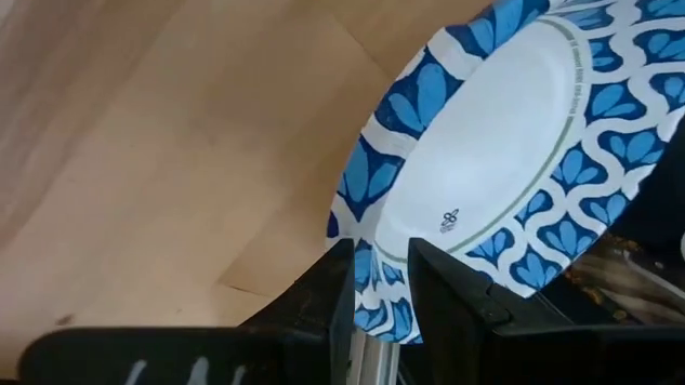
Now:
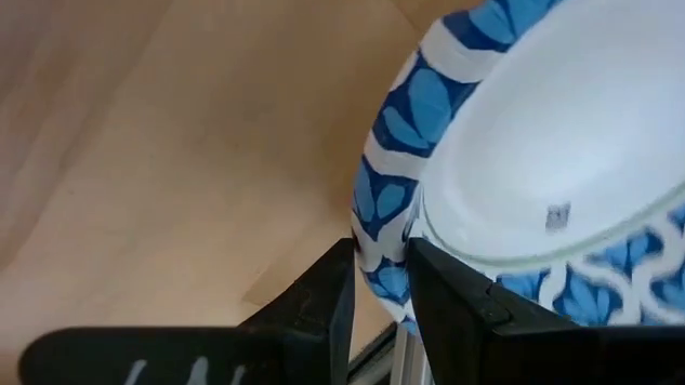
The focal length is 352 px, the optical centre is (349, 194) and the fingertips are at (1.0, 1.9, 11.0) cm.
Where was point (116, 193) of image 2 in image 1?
[108, 184]
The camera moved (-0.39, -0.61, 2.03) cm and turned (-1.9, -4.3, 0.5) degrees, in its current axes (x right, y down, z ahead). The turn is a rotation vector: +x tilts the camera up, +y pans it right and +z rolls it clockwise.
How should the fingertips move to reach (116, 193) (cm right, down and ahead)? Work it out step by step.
In image 1: (108, 184)
Lens distortion: small
Corrected for the turn = (108, 184) rotated by (1.9, 4.3, -0.5) degrees = (145, 175)
Parallax in x = 145 - 116 = 29 px
Pixels from centre = 145 - 349 = -204 px
Depth = (focal length * move right - pixels from centre * move ahead) / parallax = (352 * (-0.39) - (-204) * 2.03) / 29 = (-137.28 - (-414.12)) / 29 = 276.84 / 29 = 9.5 cm
Right of the camera = (x - centre x) * depth / focal length = (116 - 349) * 9.5 / 352 = -6.3 cm
Down from the camera = (y - centre y) * depth / focal length = (193 - 194) * 9.5 / 352 = 0.0 cm
Offset = (right, down, depth) - fingertips = (-6.3, 0.0, 9.5) - (1.0, 1.9, 11.0) = (-7.3, -1.9, -1.5) cm
Between the fingers? no
